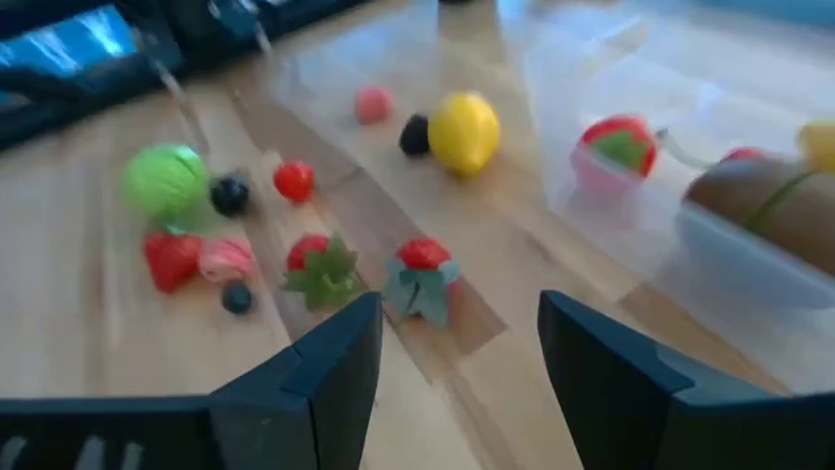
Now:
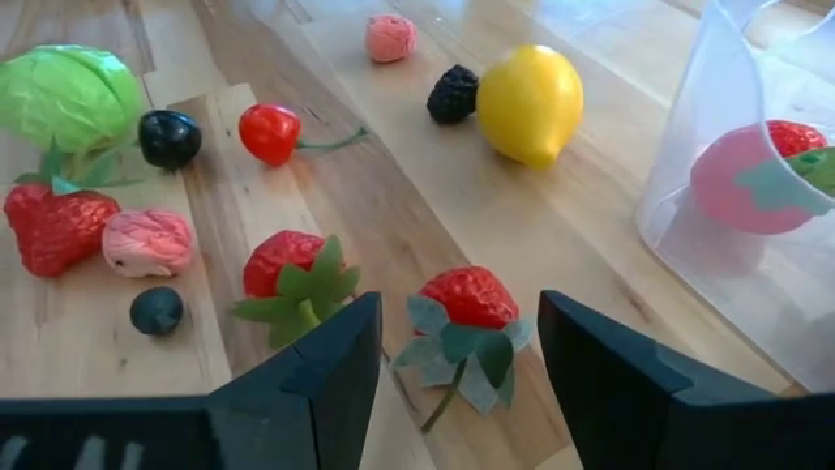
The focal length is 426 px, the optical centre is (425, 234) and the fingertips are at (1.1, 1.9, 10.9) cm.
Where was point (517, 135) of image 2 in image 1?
[454, 154]
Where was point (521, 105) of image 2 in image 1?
[453, 133]
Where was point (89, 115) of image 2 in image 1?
[180, 188]
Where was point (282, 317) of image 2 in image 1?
[311, 288]
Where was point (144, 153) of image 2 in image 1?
[215, 207]
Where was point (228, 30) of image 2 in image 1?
[259, 116]
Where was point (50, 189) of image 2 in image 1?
[166, 234]
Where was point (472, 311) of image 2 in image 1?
[418, 260]
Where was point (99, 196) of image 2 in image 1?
[193, 237]
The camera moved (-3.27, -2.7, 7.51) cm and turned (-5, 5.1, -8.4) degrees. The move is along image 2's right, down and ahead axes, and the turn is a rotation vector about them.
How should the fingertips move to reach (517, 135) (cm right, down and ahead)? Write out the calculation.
Same point in image 1: (454, 154)
Lens distortion: small
With the camera's turn undone = (454, 154) rotated by (5, -5.1, 8.4) degrees = (431, 118)
Disparity in x = 431 - 517 = -86 px
Pixels from centre = 431 - 425 = 6 px
Depth = (focal length * move right - pixels from centre * move ahead) / disparity = (426 * (-3.27) - 6 * 7.51) / (-86) = (-1393.02 - 45.06) / (-86) = -1438.08 / (-86) = 16.7 cm
Right of the camera = (x - centre x) * depth / focal length = (517 - 425) * 16.7 / 426 = 3.6 cm
Down from the camera = (y - centre y) * depth / focal length = (135 - 234) * 16.7 / 426 = -3.9 cm
From the fingertips = (right, down, depth) - fingertips = (3.6, -3.9, 16.7) - (1.1, 1.9, 10.9) = (2.5, -5.8, 5.8) cm
Between the fingers? no
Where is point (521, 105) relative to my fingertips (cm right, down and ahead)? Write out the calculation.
Same point in image 1: (453, 133)
Lens distortion: small
With the camera's turn undone = (453, 133) rotated by (5, -5.1, 8.4) degrees = (433, 96)
Disparity in x = 433 - 521 = -88 px
Pixels from centre = 433 - 425 = 8 px
Depth = (focal length * move right - pixels from centre * move ahead) / disparity = (426 * (-3.27) - 8 * 7.51) / (-88) = (-1393.02 - 60.08) / (-88) = -1453.1 / (-88) = 16.5 cm
Right of the camera = (x - centre x) * depth / focal length = (521 - 425) * 16.5 / 426 = 3.7 cm
Down from the camera = (y - centre y) * depth / focal length = (105 - 234) * 16.5 / 426 = -5.0 cm
From the fingertips = (right, down, depth) - fingertips = (3.7, -5.0, 16.5) - (1.1, 1.9, 10.9) = (2.6, -6.9, 5.6) cm
Between the fingers? no
